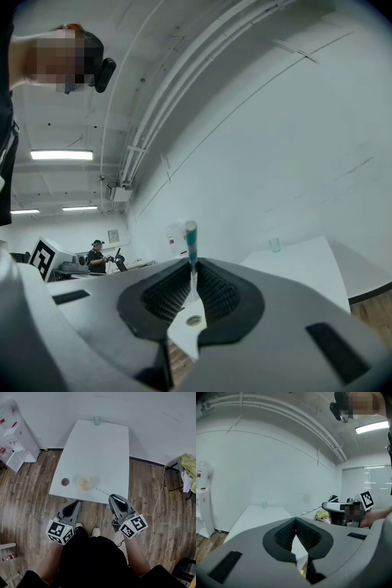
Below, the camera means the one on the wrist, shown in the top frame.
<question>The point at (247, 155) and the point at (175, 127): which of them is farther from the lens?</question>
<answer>Ranking the point at (247, 155) and the point at (175, 127) by depth, the farther comes out as the point at (175, 127).</answer>
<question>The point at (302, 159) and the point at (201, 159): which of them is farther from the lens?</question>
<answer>Ranking the point at (302, 159) and the point at (201, 159) by depth, the farther comes out as the point at (201, 159).</answer>
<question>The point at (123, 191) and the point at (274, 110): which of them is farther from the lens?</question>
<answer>Ranking the point at (123, 191) and the point at (274, 110) by depth, the farther comes out as the point at (123, 191).</answer>
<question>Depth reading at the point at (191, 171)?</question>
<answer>In this image, the depth of the point at (191, 171) is roughly 1.50 m.</answer>
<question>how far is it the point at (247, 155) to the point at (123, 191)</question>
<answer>The distance separating the point at (247, 155) and the point at (123, 191) is roughly 2.96 m.</answer>
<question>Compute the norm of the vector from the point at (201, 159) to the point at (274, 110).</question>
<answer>The point at (201, 159) and the point at (274, 110) are 0.92 m apart.</answer>
